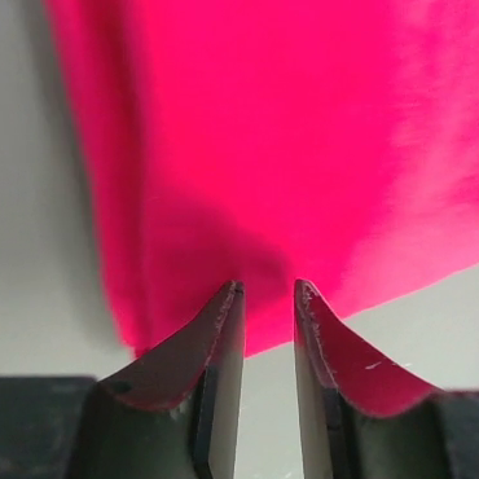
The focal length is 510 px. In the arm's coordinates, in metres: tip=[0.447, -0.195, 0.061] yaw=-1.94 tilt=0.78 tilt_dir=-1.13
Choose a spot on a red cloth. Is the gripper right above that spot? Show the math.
Red cloth: at (323, 99)
Where the gripper would land: (233, 270)
Offset right in the image ≈ 0.034 m
Offset up in the image ≈ 0.053 m
Image right, in the arm's axes = (cos(yaw), sin(yaw)) = (cos(-1.94), sin(-1.94)) = (-0.361, -0.933)
Image up, in the arm's axes = (-sin(yaw), cos(yaw)) = (0.933, -0.361)
Move = offset right * image right + offset up * image up = 0.034 * (-0.361, -0.933) + 0.053 * (0.933, -0.361) = (0.037, -0.051) m
Target = tip + move = (0.447, -0.195) + (0.037, -0.051) = (0.484, -0.246) m
Length of the move = sqrt(0.037^2 + (-0.051)^2) = 0.063 m
Lined up (within 0.02 m)? 0.063 >= 0.02, so no
